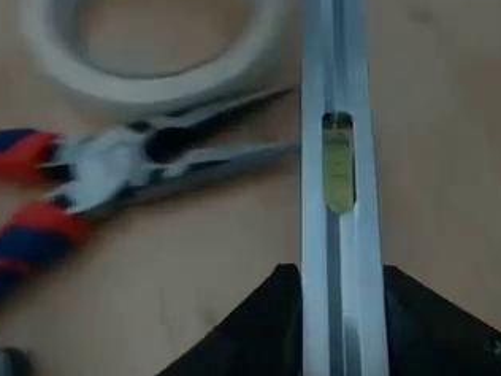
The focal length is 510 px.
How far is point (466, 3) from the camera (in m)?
0.22
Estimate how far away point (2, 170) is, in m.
0.18
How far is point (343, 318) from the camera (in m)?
0.09
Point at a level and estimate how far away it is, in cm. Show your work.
Location: (343, 176)
Endpoints: (302, 192), (375, 190)
Span in the image = √((375 − 302)² + (192 − 190)²) = 73 px
Actual span ≈ 1.4 cm
Distance from the camera = focal length × actual span / span in the image = 510 × 1.4 / 73 = 9.8 cm
